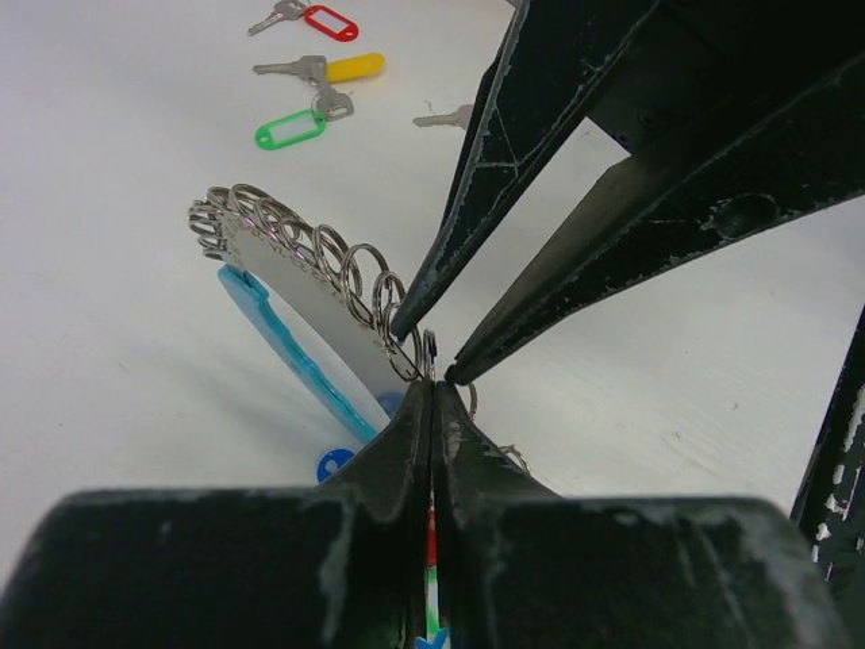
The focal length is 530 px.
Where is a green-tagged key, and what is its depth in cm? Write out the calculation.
Location: (304, 125)
Opposite edges: (255, 141), (325, 118)
Size in pixels = √((325 − 255)² + (141 − 118)²) = 74 px
Physical size ≈ 4.9 cm
Distance = focal length × physical size / size in pixels = 530 × 4.9 / 74 = 35.1 cm
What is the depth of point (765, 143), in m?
0.076
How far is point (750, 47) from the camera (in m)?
0.086
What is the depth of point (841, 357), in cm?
30.3
